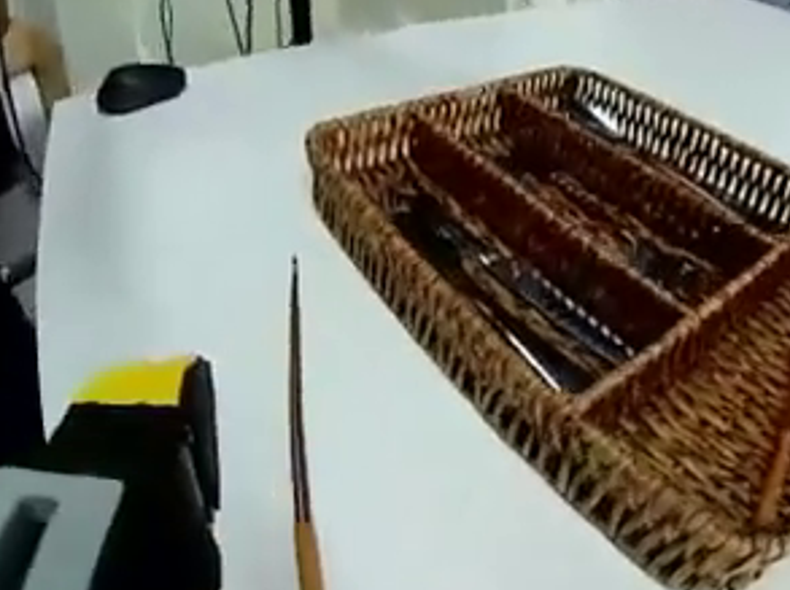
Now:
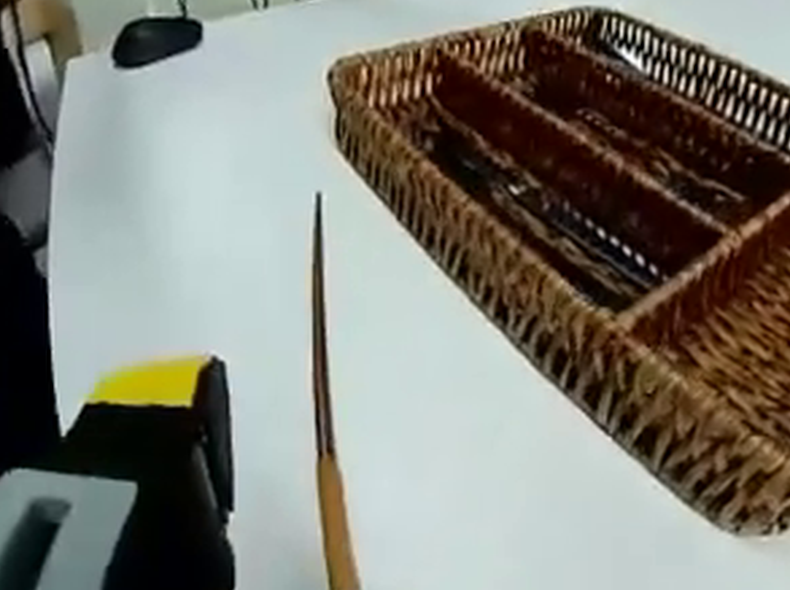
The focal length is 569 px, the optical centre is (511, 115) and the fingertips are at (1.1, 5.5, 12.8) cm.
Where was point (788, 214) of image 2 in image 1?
[751, 288]
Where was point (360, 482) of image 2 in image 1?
[334, 541]
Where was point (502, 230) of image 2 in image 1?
[468, 309]
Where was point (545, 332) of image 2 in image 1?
[510, 406]
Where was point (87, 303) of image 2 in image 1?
[74, 341]
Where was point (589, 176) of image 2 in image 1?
[556, 249]
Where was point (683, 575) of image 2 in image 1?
out of view
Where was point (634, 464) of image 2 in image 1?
[592, 530]
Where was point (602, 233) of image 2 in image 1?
[570, 303]
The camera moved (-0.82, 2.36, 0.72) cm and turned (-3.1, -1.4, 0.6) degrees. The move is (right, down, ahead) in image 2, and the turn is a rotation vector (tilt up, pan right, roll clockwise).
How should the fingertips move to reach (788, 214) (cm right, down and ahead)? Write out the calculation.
Match in image 1: (751, 288)
Lens distortion: too large to triangulate
Estimated depth ≈ 25.8 cm
Right of the camera ≈ 13.9 cm
Down from the camera ≈ 5.0 cm
From the fingertips = (right, down, depth) - fingertips = (13.9, 5.0, 25.8) - (1.1, 5.5, 12.8) = (12.8, -0.5, 13.0) cm
Is that point where the fingertips would close? no
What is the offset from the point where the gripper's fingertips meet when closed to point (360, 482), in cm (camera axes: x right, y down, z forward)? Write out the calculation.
Match in image 1: (334, 541)
Lens distortion: too large to triangulate
Estimated depth ≈ 16.9 cm
Right of the camera ≈ -5.4 cm
Down from the camera ≈ 13.3 cm
From the fingertips = (right, down, depth) - fingertips = (-5.4, 13.3, 16.9) - (1.1, 5.5, 12.8) = (-6.5, 7.8, 4.1) cm
Is that point where the fingertips would close? no
